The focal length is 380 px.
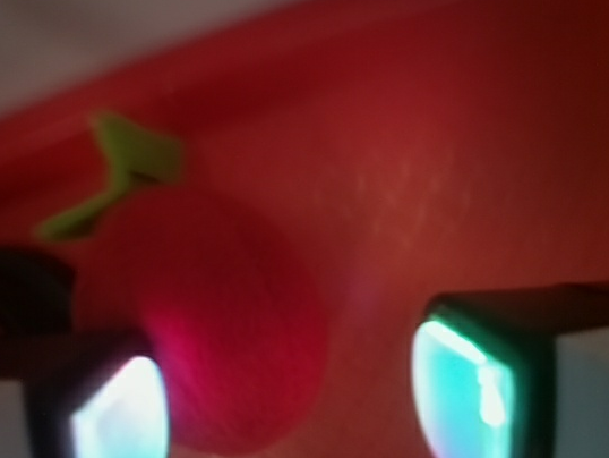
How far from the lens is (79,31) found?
0.102m

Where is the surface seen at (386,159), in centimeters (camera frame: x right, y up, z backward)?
(2.1, 1.8, -9.7)

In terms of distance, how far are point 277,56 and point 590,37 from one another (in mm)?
84

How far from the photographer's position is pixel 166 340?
7.6 cm

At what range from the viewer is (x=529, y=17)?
95 mm

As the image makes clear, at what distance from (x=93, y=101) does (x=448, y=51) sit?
9.9cm

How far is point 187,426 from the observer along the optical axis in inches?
3.08

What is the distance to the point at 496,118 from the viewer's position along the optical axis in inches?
3.76

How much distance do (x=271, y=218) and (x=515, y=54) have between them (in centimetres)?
7.7

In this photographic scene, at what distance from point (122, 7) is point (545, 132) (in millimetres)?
122

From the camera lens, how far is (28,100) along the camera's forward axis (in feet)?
0.335

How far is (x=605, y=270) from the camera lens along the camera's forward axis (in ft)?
0.305

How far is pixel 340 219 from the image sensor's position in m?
0.098

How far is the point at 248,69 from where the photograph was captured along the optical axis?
0.325 ft

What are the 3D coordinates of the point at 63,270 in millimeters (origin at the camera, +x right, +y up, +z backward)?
(-68, -12, -100)

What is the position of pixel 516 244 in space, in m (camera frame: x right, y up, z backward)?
(0.054, -0.004, -0.095)

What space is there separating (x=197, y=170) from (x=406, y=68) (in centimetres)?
6.2

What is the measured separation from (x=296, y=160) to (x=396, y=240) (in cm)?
3.4
